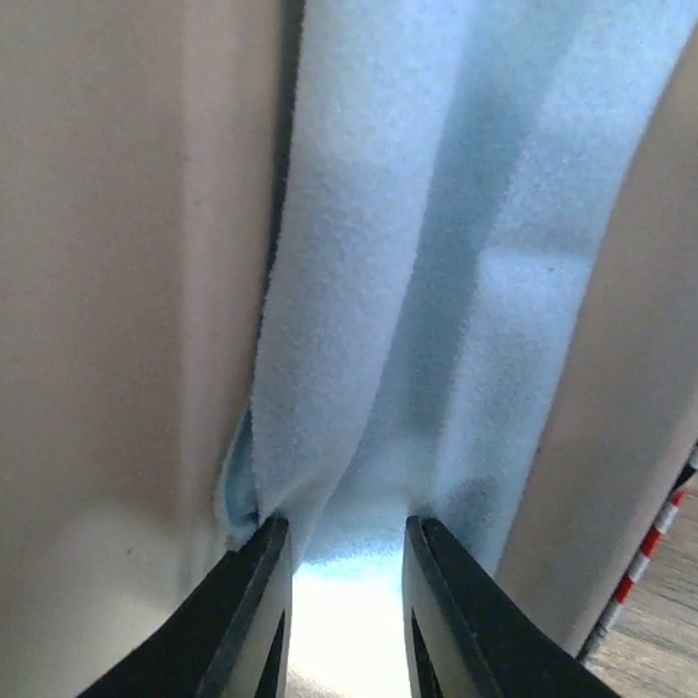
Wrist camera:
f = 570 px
Do I correct left or right to get aligned with the light blue cloth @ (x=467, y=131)?
=> Right
What's the distance to the light blue cloth from the camera position? Round it. Spell it out.
=> Seven centimetres
